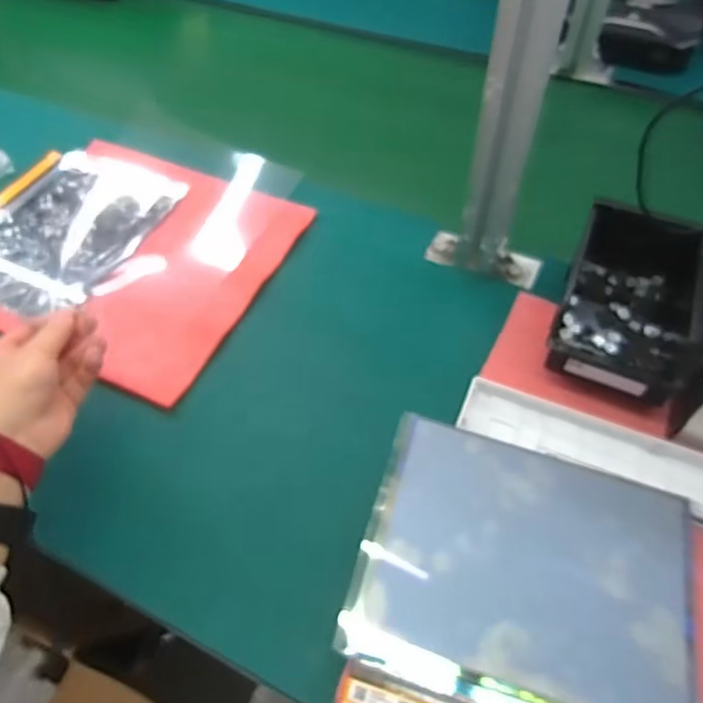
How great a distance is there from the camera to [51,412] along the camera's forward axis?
38.8 cm

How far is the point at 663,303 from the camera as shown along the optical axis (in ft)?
1.707

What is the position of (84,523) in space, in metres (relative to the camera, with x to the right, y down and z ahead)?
(-0.197, 0.126, 0.433)

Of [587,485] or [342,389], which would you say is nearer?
[587,485]

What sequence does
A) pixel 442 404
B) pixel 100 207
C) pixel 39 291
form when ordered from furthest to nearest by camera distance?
pixel 100 207 > pixel 39 291 > pixel 442 404

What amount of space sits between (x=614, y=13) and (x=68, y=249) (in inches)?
30.47

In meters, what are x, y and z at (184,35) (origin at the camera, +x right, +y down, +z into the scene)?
(-0.340, -0.646, 1.118)

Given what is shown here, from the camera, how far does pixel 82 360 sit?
0.425 metres

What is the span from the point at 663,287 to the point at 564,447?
202 mm

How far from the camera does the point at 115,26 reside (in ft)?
3.586

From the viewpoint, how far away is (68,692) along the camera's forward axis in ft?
2.057

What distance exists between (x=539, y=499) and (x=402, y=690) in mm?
155

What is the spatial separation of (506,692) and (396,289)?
0.338 meters

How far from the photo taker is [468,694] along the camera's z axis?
1.167 feet

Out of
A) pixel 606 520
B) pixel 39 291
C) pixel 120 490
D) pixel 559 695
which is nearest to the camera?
pixel 559 695

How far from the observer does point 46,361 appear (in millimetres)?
398

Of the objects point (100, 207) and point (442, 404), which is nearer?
point (442, 404)

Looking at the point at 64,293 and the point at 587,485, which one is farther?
the point at 64,293

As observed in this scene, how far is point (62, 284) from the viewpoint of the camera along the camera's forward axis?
0.560 meters

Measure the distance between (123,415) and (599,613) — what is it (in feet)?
1.232

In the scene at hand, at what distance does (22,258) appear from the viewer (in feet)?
1.909

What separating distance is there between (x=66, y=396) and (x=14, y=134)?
104.0 cm

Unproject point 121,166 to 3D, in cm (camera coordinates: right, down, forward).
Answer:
(-26.1, -21.2, 63.5)
